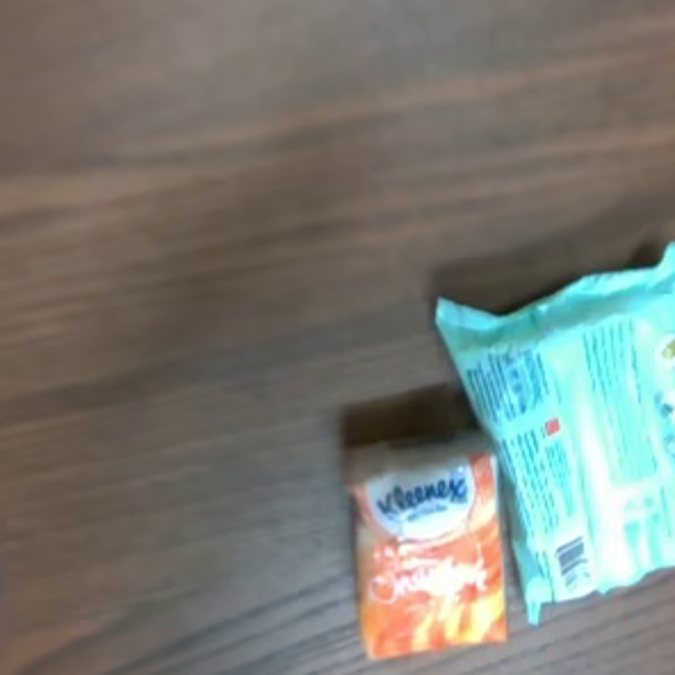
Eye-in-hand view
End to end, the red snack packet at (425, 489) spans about seven centimetres.
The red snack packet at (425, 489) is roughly five centimetres across.
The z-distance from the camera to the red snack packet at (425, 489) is twenty-five centimetres.
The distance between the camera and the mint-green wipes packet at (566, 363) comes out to twenty-four centimetres.
